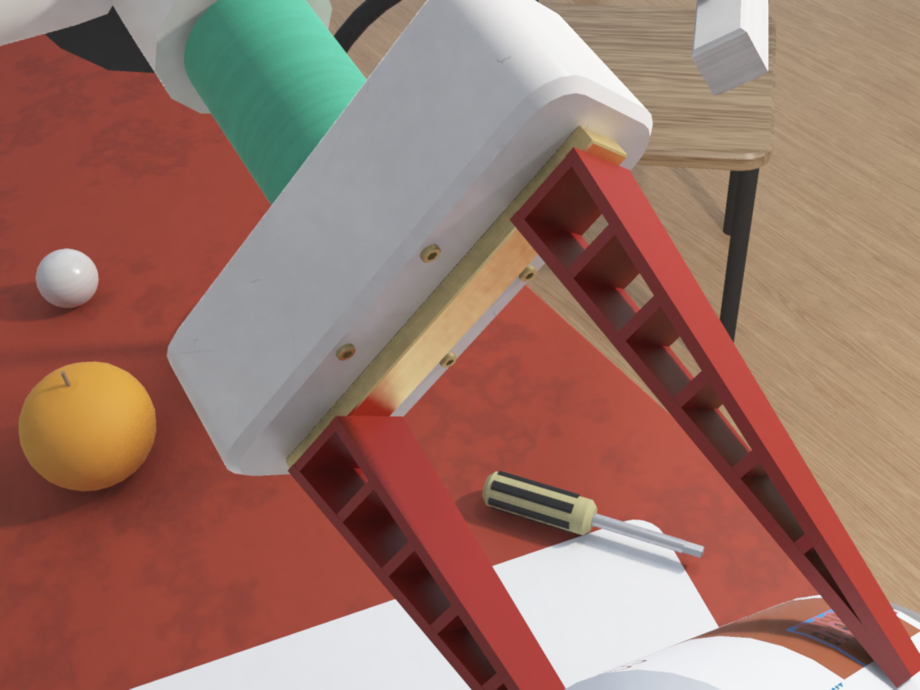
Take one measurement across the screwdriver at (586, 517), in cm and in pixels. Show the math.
Physical size ≈ 11.9 cm
Edge pixels: (483, 485), (702, 553)
Size in pixels = sqrt((702 - 483)^2 + (553 - 485)^2) = 229 px
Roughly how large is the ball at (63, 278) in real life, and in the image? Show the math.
Physical size ≈ 3.9 cm
Edge pixels: (36, 278), (97, 278)
Size in pixels = 97 - 36 = 61 px
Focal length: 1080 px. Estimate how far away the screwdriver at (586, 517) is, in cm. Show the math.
Distance = focal length * physical size / size in pixels = 1080 * 11.9 / 229 = 56.1 cm
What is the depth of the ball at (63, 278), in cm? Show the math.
Distance = focal length * physical size / size in pixels = 1080 * 3.9 / 61 = 69.0 cm
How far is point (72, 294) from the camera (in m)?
0.72
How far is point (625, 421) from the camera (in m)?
0.63
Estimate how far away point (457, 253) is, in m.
0.26
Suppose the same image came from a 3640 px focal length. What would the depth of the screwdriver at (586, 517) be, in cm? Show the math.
Distance = focal length * physical size / size in pixels = 3640 * 11.9 / 229 = 189.2 cm
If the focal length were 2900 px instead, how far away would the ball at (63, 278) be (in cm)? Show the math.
Distance = focal length * physical size / size in pixels = 2900 * 3.9 / 61 = 185.4 cm
